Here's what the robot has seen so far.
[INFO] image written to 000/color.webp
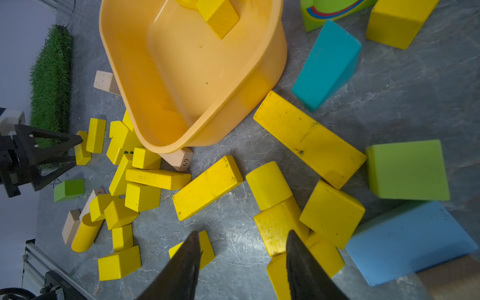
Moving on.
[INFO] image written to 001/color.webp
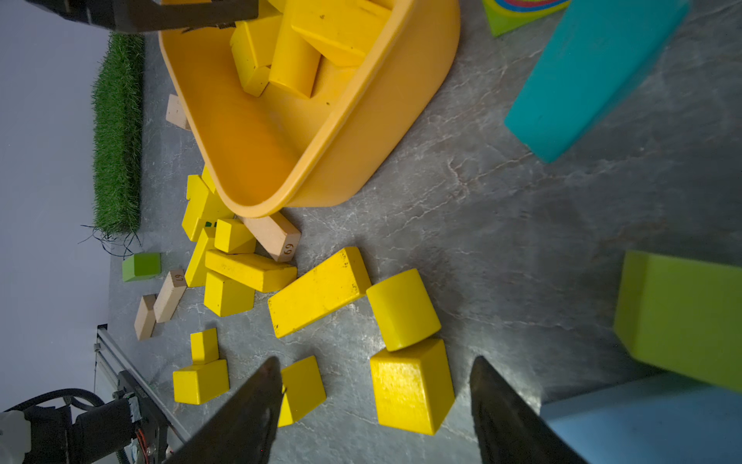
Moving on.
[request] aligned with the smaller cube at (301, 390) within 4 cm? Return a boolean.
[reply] False
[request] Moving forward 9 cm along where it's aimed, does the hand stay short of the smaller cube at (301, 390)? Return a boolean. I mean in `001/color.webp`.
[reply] False
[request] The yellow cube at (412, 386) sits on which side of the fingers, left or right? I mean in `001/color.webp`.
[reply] right
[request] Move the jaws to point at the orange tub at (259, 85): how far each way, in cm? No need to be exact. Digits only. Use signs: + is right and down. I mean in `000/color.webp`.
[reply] 1, -7
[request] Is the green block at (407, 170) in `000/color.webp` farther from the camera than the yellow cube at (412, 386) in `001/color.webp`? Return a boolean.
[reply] False
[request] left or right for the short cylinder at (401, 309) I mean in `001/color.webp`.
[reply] right
